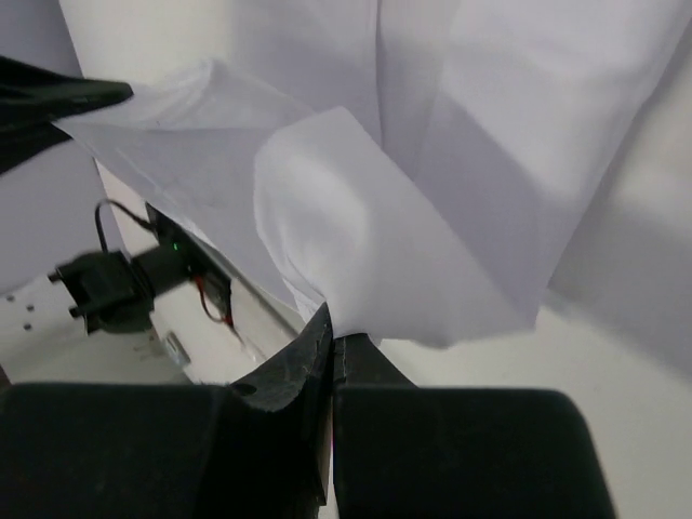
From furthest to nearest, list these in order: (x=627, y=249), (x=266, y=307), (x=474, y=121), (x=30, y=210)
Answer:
(x=30, y=210) → (x=266, y=307) → (x=474, y=121) → (x=627, y=249)

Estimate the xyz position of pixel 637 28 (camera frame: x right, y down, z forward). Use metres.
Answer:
(0.087, -0.071, 0.130)

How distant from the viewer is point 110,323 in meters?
0.487

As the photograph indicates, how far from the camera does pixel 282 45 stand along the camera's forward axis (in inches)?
9.89

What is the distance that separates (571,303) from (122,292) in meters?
0.464

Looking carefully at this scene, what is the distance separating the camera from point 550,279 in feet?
0.634

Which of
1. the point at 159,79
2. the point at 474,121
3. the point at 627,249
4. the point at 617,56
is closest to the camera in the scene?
the point at 617,56

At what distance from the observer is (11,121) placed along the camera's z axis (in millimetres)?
172

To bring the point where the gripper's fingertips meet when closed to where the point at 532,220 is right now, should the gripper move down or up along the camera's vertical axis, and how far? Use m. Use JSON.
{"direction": "up", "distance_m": 0.035}

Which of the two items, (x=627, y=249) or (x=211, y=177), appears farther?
(x=211, y=177)

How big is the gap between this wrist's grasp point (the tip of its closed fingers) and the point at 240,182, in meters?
0.083

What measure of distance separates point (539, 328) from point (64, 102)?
9.54 inches

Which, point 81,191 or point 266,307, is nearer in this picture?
point 266,307

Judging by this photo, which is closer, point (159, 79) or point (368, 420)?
point (368, 420)

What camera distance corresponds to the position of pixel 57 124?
0.184 metres

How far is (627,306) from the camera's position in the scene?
173mm

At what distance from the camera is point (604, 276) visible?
174 millimetres

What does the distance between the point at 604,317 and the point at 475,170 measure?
3.37 inches

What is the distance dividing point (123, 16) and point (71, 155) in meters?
0.383

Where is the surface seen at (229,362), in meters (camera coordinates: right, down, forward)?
(-0.205, 0.173, 0.689)

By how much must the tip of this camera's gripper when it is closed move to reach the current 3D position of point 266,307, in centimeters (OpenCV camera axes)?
(-9.1, 3.6, 31.1)

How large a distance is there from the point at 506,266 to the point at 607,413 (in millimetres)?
86

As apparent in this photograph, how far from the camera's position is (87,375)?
7.320 feet

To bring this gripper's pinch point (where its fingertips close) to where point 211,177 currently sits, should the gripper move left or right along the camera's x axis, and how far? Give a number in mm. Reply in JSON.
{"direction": "left", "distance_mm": 61}

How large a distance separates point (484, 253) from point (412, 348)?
0.111 m

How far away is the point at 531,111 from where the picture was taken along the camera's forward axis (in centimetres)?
16.5

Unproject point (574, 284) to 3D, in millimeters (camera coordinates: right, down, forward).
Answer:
(97, 13, 186)
